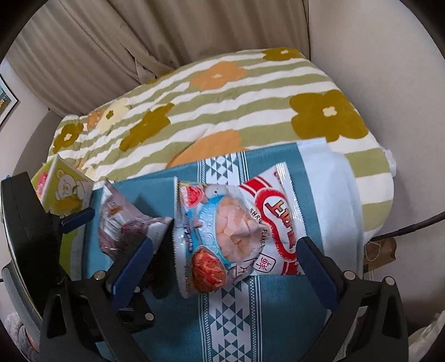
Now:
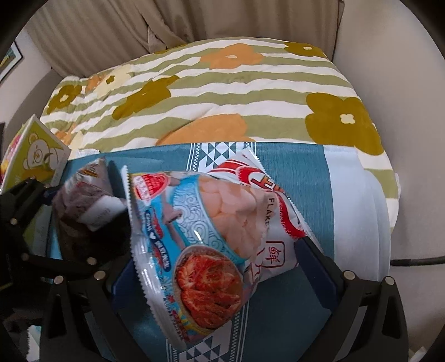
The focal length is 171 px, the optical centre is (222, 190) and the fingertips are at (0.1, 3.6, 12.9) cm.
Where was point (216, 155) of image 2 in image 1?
[217, 166]
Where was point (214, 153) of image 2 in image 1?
[215, 165]
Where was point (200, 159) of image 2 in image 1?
[206, 171]
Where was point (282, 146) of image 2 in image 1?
[264, 150]
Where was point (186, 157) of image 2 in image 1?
[196, 172]
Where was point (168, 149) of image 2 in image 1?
[181, 168]
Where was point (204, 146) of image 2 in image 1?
[207, 161]
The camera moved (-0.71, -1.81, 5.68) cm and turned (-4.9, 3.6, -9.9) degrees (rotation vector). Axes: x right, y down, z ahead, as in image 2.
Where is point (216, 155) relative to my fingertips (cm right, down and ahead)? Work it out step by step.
Match in image 1: (217, 166)
Lens distortion: small
Without the rotation = (217, 166) rotated by (4.9, -3.6, 9.9) degrees = (212, 149)
Shift in y = 149 - 155 = -6 px, too small to triangulate
Depth ≈ 16.6 cm
Right of the camera = (x - centre x) * depth / focal length = (216 - 222) * 16.6 / 171 = -0.6 cm
Down from the camera = (y - centre y) * depth / focal length = (155 - 190) * 16.6 / 171 = -3.4 cm
Offset = (right, down, depth) - fingertips = (-0.6, -3.4, 16.6) - (0.1, 3.6, 12.9) = (-0.7, -7.0, 3.7) cm
Between the fingers? no
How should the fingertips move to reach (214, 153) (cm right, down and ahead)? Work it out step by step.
Match in image 1: (215, 165)
Lens distortion: small
Without the rotation = (215, 165) rotated by (4.9, -3.6, 9.9) degrees = (210, 148)
Shift in y = 148 - 153 = -5 px, too small to triangulate
Depth ≈ 16.7 cm
Right of the camera = (x - centre x) * depth / focal length = (214 - 222) * 16.7 / 171 = -0.8 cm
Down from the camera = (y - centre y) * depth / focal length = (153 - 190) * 16.7 / 171 = -3.6 cm
Offset = (right, down, depth) - fingertips = (-0.8, -3.6, 16.7) - (0.1, 3.6, 12.9) = (-0.9, -7.2, 3.8) cm
Between the fingers? no
